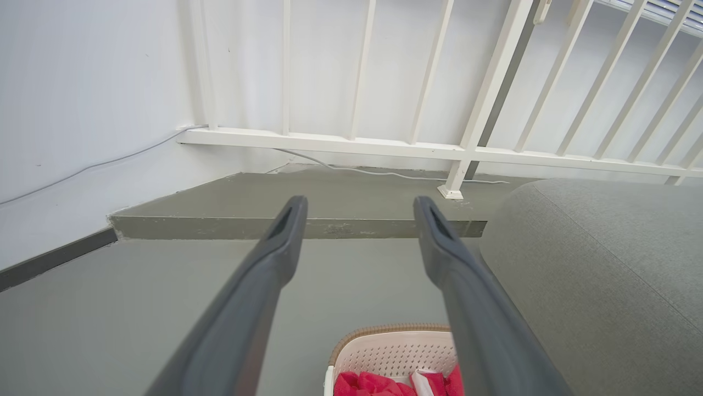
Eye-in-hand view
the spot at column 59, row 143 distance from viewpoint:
19.6 inches
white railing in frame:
True
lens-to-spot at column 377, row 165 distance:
41.6 inches
